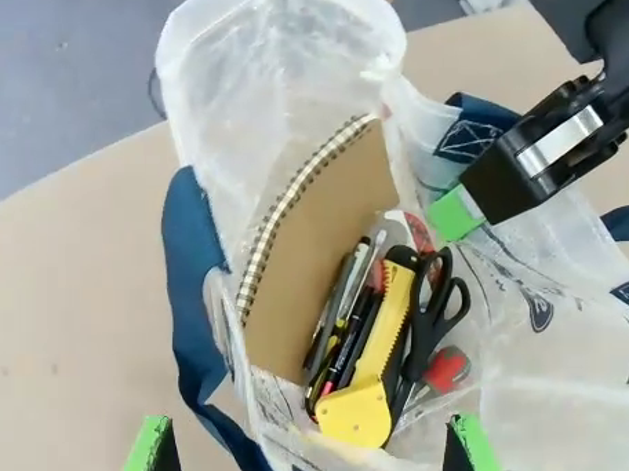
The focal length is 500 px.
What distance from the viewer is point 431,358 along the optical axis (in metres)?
0.431

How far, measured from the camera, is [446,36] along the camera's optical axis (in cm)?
57.7

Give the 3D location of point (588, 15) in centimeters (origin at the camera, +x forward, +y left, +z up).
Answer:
(14.8, -9.7, 8.0)

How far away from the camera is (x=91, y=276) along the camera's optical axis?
44.9 cm

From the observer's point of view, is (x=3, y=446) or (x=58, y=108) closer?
(x=3, y=446)

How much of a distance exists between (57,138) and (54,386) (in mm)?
1272

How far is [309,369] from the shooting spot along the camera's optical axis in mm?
426

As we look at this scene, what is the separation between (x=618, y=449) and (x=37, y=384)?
0.614 metres

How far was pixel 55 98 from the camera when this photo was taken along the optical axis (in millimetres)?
1497

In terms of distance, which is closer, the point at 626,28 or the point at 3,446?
the point at 626,28

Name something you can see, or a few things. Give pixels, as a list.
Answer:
- shopping bag (282, 88)

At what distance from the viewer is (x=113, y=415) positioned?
1.348 feet

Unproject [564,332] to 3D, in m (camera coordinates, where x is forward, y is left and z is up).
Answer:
(0.473, -0.263, -0.099)

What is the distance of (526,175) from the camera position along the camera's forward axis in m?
0.157

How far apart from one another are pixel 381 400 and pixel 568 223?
9.58 inches

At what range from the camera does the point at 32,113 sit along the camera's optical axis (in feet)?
4.831

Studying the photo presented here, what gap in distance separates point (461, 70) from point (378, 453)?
0.437m

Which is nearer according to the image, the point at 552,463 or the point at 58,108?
the point at 552,463
